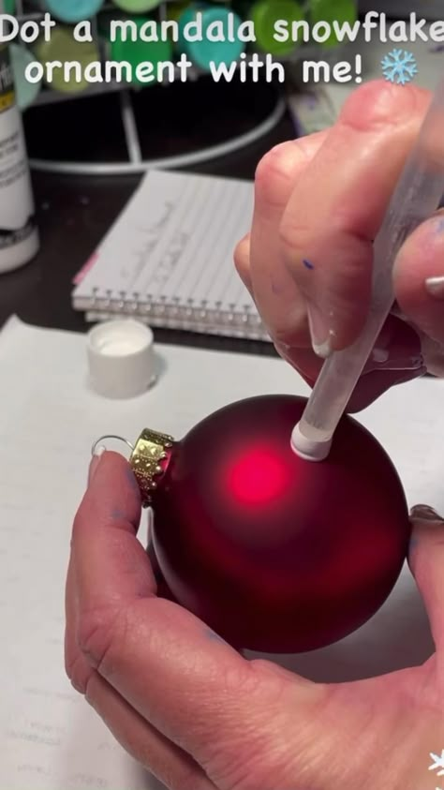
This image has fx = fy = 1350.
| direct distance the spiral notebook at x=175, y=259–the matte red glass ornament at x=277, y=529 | 19.4cm |
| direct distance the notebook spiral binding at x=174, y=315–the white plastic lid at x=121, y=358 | 4.3cm |
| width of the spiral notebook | 7.2cm |
